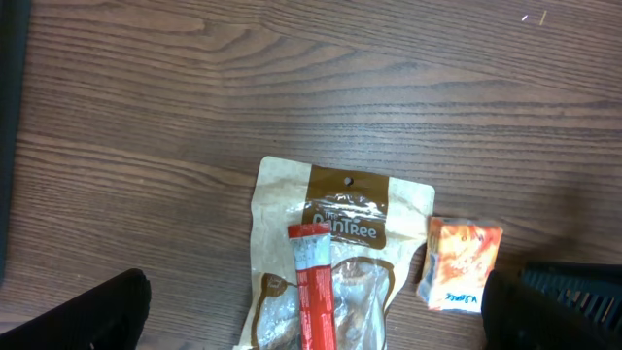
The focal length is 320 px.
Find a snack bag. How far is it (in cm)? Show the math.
Position in the image: (463, 239)
Edge pixels: (451, 310), (467, 220)
Apparent size = sqrt((467 - 451)^2 + (310 - 220)^2) = 91 px
Actual size ≈ 7.6 cm
Depth = focal length * actual size / apparent size = 320 * 7.6 / 91 = 26.7 cm
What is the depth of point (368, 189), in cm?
26.8
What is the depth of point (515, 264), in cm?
28.6
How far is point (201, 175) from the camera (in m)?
0.275
